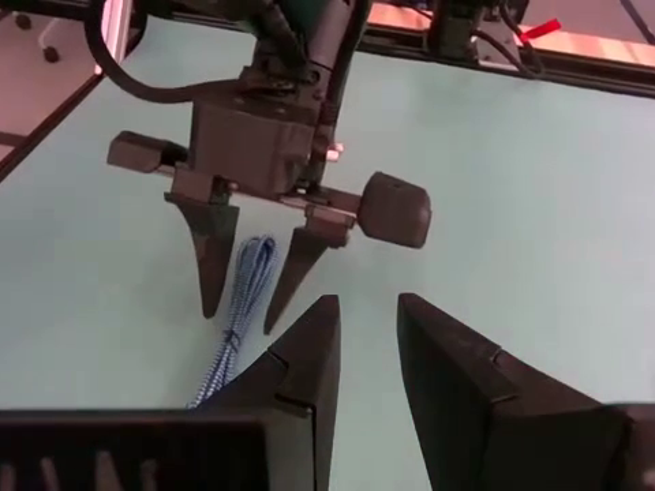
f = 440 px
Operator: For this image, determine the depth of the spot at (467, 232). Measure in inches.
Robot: 13.5 inches
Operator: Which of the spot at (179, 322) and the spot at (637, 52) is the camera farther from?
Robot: The spot at (637, 52)
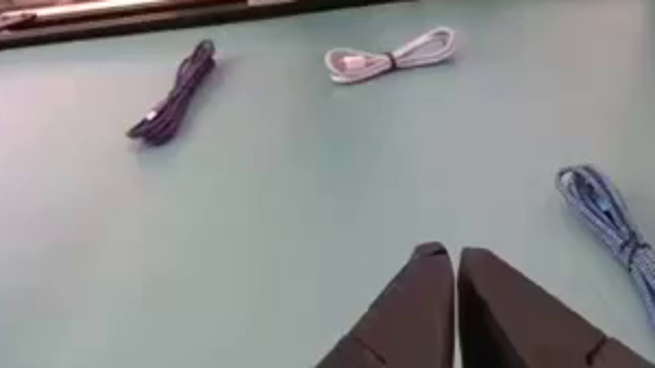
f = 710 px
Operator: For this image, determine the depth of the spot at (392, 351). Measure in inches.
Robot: 2.8 inches
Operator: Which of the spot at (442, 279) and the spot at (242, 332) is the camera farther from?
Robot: The spot at (242, 332)
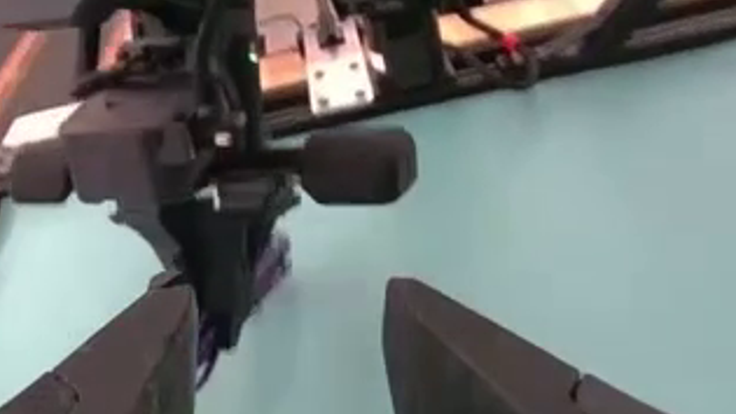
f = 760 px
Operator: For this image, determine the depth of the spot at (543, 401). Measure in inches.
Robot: 2.9 inches
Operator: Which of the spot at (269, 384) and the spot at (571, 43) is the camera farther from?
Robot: The spot at (571, 43)
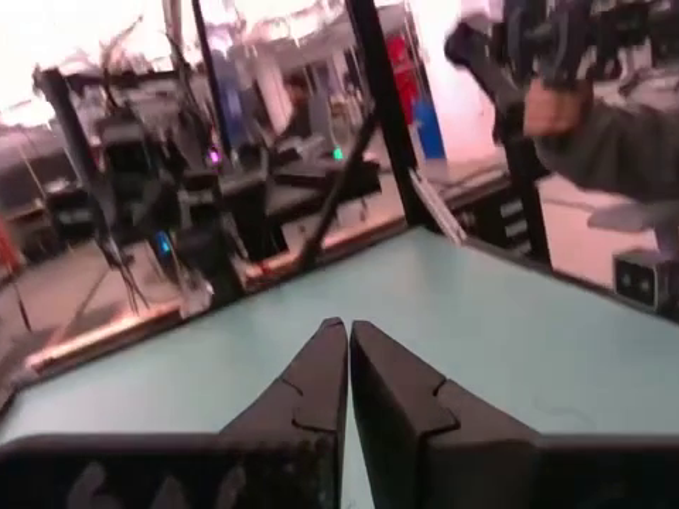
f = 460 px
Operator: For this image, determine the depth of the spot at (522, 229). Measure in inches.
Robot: 34.1 inches
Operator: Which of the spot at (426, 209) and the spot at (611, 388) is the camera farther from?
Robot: The spot at (426, 209)
